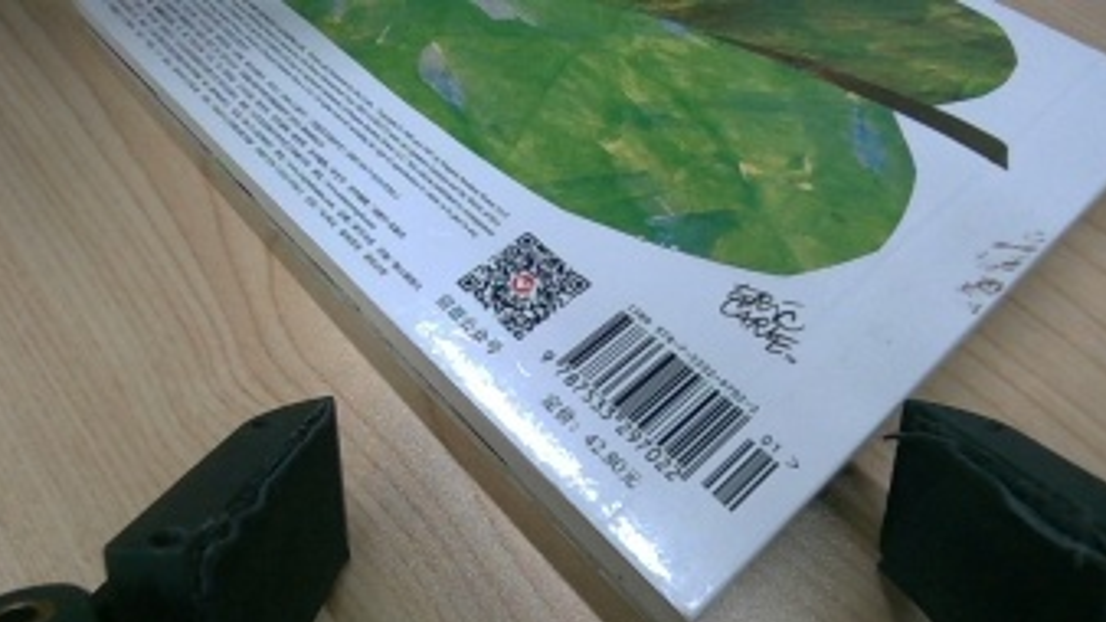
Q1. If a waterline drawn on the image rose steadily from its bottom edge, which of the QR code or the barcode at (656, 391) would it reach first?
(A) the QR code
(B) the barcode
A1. B

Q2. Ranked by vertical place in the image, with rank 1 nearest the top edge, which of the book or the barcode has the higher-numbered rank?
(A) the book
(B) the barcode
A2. B

